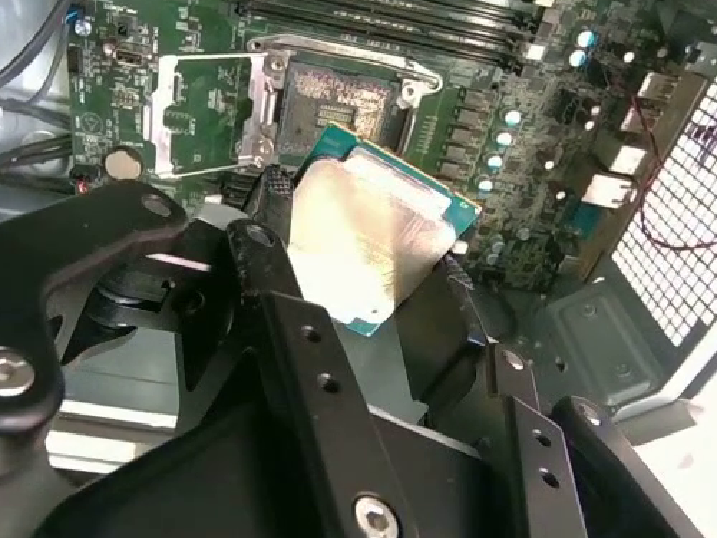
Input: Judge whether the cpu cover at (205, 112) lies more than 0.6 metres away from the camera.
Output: no
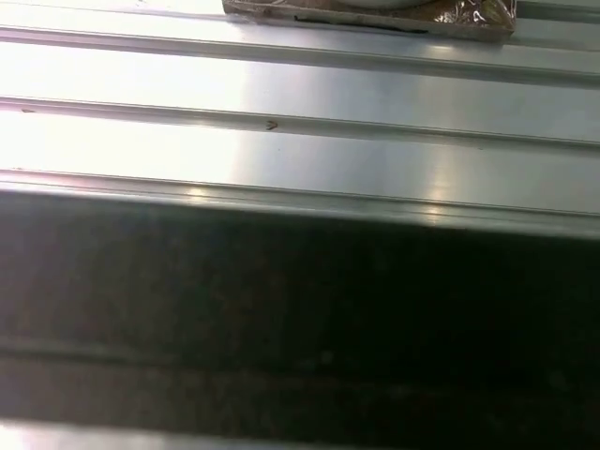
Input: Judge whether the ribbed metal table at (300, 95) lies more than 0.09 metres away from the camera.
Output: yes
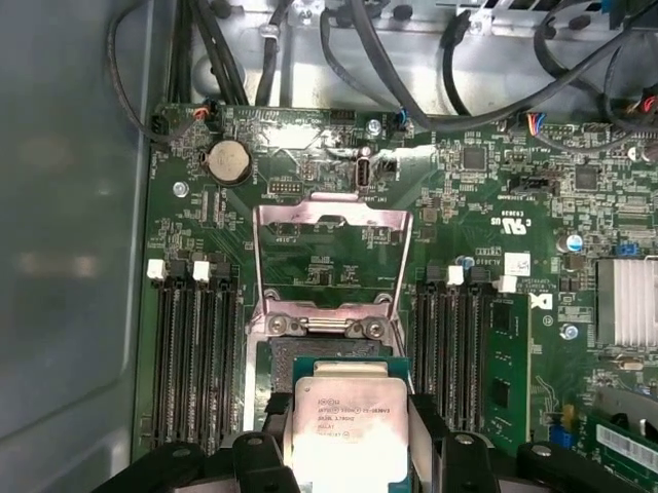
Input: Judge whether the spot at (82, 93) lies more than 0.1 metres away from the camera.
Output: yes
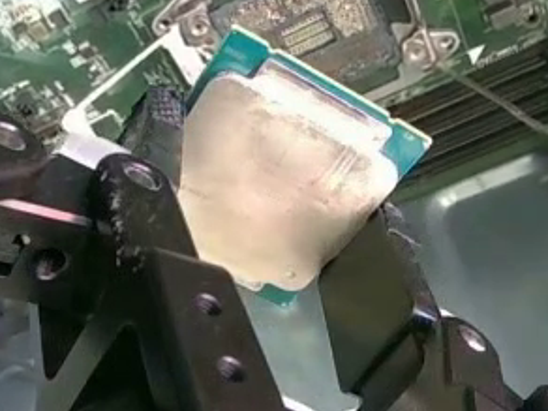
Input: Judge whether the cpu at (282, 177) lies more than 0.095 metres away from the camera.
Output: yes
